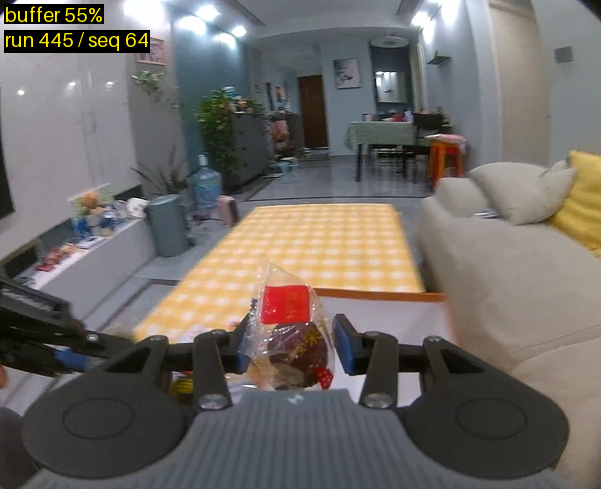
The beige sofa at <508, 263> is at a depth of 0.60 metres.
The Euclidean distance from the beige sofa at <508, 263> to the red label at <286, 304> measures 0.74 metres.
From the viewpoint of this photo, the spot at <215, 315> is 0.55 metres away.
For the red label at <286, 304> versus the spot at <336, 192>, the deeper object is the spot at <336, 192>.
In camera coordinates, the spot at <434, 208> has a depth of 1.09 metres.
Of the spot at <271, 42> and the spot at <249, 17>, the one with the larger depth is the spot at <271, 42>.
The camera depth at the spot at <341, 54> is 4.21 metres.
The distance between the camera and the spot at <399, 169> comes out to 3.67 metres.
